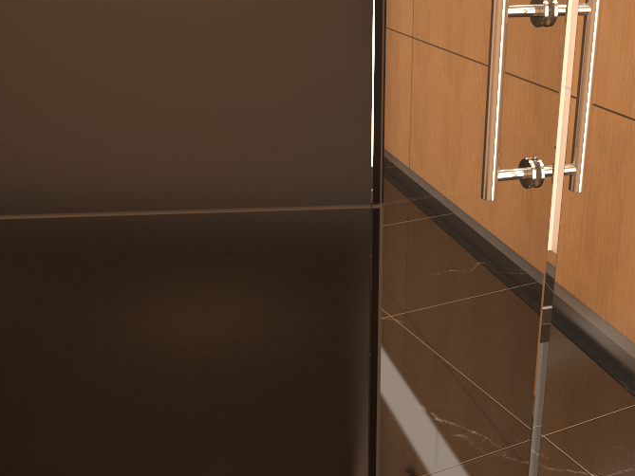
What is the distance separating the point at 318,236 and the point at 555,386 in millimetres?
1385

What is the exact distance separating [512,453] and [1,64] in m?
1.39

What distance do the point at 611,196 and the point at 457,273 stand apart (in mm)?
1814

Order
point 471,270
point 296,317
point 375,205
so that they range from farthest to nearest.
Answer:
point 296,317 > point 375,205 > point 471,270

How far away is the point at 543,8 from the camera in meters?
1.16

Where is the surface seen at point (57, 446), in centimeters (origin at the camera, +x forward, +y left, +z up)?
(230, 69, -55)

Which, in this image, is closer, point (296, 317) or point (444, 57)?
point (444, 57)

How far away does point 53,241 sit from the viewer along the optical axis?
210 cm

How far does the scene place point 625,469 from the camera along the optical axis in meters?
2.59

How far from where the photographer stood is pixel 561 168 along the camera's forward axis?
1.20 metres

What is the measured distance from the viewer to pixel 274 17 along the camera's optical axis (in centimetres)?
193

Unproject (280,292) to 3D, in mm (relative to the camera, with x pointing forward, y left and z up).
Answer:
(2182, 94, -140)

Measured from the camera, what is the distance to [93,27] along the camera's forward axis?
192cm

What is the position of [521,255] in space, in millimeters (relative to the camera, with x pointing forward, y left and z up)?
(1324, -325, -28)

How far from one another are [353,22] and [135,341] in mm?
982

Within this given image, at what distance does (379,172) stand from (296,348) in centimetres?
55

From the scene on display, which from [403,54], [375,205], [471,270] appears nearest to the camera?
[471,270]

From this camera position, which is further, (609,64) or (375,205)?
(609,64)

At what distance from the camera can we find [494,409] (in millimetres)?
1487

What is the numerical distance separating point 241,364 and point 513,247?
1.08m

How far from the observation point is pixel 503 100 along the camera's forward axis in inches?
52.3

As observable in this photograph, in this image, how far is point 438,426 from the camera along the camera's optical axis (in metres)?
1.78
